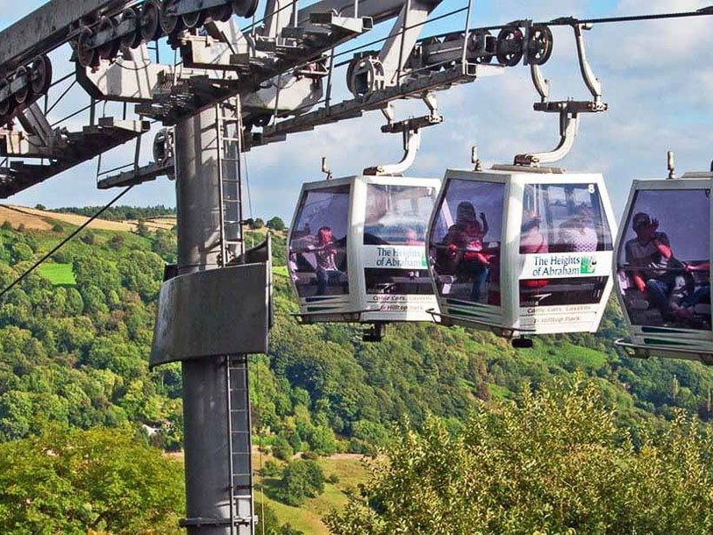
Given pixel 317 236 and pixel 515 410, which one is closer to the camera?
pixel 317 236

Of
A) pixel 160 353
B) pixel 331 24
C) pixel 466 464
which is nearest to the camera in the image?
pixel 331 24

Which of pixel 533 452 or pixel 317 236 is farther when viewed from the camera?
pixel 533 452

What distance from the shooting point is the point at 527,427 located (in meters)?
38.3

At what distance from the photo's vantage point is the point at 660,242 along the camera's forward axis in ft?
49.1

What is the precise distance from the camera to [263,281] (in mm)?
13531

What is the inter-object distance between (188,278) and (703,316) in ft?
13.5

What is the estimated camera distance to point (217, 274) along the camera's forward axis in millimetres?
13777

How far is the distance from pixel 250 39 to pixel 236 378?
261 centimetres

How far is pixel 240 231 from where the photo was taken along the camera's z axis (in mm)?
14245

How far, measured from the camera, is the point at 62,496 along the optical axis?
4805 cm

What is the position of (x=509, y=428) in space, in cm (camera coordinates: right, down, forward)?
(313, 330, 3784)

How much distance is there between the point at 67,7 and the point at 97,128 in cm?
104

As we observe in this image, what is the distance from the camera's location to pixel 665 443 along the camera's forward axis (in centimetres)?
4021

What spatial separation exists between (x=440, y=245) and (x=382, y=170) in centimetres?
236

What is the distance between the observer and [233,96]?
14.0 metres

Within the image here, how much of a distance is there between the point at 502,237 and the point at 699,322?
235cm

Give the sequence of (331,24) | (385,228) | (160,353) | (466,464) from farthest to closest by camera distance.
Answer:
(466,464) > (385,228) > (160,353) > (331,24)

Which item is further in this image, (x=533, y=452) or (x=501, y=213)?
(x=533, y=452)

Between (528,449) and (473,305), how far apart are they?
20.5 meters

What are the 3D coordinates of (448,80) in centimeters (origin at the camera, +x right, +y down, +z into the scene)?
(66, -134, 1324)

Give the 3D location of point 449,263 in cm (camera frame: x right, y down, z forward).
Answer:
(86, -4, 1701)

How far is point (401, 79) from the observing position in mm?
16731
